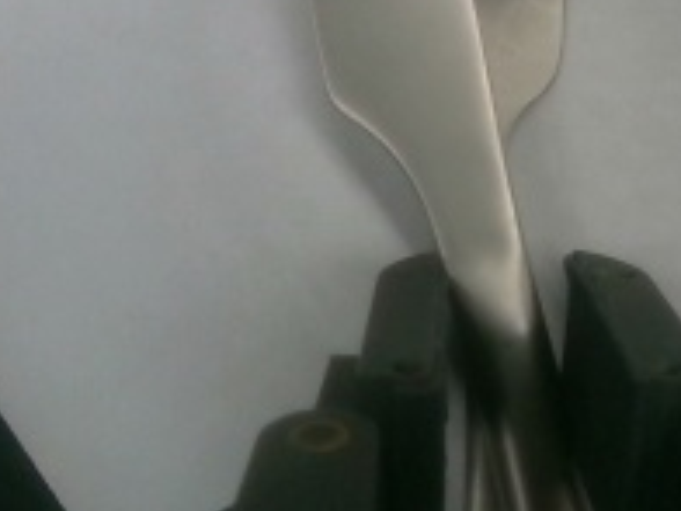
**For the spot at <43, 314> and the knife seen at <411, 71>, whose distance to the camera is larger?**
spot at <43, 314>

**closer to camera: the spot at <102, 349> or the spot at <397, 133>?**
spot at <397, 133>

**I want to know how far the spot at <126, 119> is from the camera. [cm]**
12.1

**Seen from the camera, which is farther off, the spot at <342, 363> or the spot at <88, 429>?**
spot at <88, 429>

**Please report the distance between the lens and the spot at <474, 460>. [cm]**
9.0

